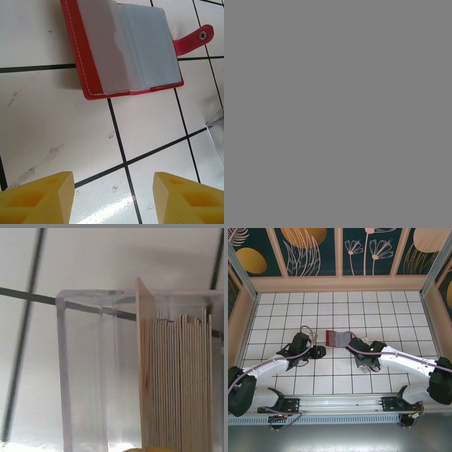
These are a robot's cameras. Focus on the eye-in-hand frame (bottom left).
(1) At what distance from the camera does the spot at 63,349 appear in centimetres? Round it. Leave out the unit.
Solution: 18
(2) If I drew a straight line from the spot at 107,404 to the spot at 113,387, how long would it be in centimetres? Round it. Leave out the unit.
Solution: 1
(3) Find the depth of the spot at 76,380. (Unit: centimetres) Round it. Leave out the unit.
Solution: 18
